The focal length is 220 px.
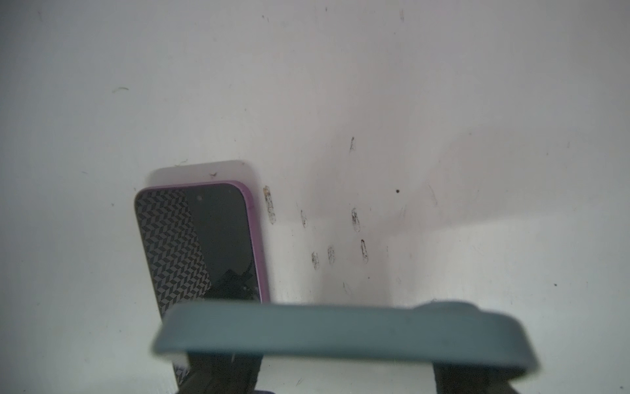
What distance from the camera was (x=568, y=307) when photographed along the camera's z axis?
0.130 metres

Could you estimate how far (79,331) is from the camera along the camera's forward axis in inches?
6.21

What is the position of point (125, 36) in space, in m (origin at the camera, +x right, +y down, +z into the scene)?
(-0.118, -0.090, 0.124)

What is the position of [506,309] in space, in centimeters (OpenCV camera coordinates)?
(10.4, 5.9, 13.4)

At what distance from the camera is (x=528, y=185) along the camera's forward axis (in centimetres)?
12.2

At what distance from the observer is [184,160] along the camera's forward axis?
133 millimetres

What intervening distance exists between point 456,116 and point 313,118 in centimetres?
7.8

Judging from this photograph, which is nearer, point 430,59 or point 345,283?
point 430,59

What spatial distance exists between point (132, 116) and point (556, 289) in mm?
271

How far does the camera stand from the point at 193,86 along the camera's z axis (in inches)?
4.94

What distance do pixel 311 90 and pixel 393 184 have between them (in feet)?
0.222

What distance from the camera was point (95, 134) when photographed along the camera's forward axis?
134 millimetres

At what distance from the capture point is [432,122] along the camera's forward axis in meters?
0.121

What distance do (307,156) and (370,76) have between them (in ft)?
0.175

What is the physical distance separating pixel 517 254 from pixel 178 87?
0.711ft

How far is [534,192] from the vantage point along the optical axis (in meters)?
0.122

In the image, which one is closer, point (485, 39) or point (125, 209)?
point (485, 39)

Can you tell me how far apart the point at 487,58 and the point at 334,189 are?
10.2 cm

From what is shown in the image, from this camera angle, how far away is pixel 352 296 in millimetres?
140

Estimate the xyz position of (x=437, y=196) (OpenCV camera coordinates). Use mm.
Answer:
(59, -5, 126)
